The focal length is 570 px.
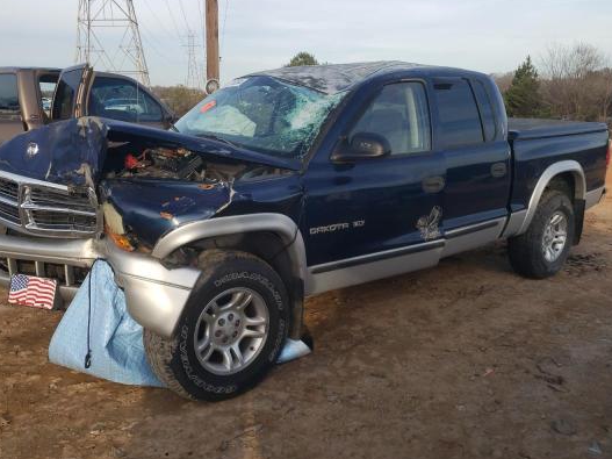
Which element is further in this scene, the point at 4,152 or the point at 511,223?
the point at 511,223

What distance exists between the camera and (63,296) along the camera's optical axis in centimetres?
324

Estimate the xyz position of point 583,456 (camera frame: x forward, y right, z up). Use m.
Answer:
(2.82, 1.36, -1.11)

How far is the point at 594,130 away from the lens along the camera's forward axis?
585 centimetres

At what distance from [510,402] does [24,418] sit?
268cm

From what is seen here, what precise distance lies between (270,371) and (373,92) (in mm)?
1965

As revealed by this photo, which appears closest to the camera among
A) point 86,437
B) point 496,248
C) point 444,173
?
point 86,437

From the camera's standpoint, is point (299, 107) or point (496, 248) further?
point (496, 248)

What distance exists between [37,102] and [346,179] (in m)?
3.99

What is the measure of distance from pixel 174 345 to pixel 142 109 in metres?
4.54

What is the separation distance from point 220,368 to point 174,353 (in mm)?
324

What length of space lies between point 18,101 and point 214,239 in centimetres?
419

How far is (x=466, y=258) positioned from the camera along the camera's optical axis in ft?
20.8

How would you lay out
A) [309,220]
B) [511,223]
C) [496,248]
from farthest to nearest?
1. [496,248]
2. [511,223]
3. [309,220]

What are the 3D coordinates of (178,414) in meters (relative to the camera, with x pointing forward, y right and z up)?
(3.05, -0.69, -1.00)

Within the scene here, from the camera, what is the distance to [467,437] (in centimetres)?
294

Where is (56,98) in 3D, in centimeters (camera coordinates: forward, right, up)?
(539, -239, 126)

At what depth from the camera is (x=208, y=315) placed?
3083 millimetres

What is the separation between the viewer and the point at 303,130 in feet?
12.1

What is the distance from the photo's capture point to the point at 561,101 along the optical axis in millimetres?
30008

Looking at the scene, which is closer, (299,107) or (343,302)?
(299,107)

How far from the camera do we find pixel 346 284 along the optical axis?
3.82m

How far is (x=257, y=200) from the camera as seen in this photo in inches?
125
